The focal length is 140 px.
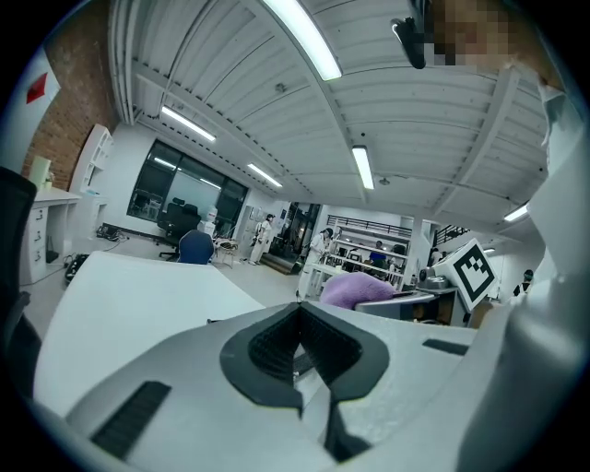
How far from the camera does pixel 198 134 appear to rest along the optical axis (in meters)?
2.78

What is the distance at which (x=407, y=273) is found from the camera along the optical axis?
2922 mm

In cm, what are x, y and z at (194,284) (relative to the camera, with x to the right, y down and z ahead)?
(-42.1, 21.1, 48.4)

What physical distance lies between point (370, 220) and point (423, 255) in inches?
116.33

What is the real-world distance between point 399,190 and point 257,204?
4.37 meters

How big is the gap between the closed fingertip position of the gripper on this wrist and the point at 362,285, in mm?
122

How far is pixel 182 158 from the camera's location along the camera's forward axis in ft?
10.72

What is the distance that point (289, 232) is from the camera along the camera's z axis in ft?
16.37

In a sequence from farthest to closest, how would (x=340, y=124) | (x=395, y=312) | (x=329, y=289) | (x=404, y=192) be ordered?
(x=404, y=192), (x=340, y=124), (x=329, y=289), (x=395, y=312)

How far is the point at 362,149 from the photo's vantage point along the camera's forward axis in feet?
5.73

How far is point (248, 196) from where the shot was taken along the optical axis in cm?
463.2

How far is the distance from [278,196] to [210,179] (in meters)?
2.48

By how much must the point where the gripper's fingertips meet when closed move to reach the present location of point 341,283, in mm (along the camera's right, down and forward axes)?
(63, 25, 97)

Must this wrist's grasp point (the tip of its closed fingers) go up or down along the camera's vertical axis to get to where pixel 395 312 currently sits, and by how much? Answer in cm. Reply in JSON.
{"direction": "down", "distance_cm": 4.4}

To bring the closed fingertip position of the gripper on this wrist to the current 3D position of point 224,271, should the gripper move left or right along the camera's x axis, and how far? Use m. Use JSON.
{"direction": "left", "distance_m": 1.688}

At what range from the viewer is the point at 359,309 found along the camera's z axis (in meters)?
0.17

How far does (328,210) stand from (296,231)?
147.7cm

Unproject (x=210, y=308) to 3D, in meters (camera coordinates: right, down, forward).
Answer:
(-0.286, 0.249, 0.388)

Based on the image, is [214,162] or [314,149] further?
[214,162]

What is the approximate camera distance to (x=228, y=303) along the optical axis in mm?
457

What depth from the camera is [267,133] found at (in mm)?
2464

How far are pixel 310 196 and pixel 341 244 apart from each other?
2.08 meters

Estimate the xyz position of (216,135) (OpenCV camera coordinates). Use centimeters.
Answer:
(-200.8, -246.9, 276.5)

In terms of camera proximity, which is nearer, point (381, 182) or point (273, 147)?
point (381, 182)

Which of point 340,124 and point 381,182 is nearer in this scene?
point 340,124

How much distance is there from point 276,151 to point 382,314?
142.67 inches

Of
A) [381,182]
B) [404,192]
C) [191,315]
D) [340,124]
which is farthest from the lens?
[404,192]
